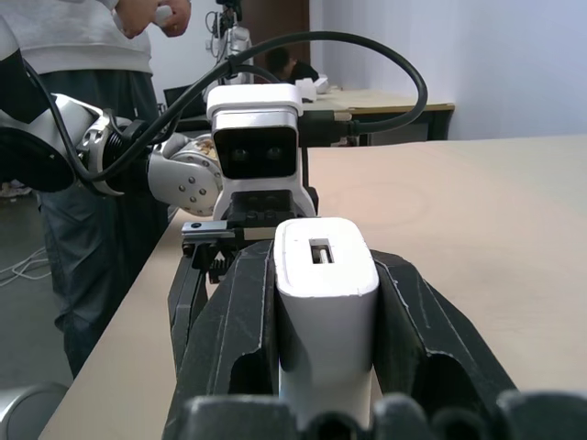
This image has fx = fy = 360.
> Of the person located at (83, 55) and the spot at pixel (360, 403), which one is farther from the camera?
Looks like the person located at (83, 55).
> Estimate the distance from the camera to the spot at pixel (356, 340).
Approximately 75 mm.
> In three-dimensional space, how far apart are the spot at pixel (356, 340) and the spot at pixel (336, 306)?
It comes to 10 mm.
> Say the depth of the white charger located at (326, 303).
I'd estimate 71 mm.
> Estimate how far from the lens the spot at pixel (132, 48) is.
Its depth is about 846 mm.
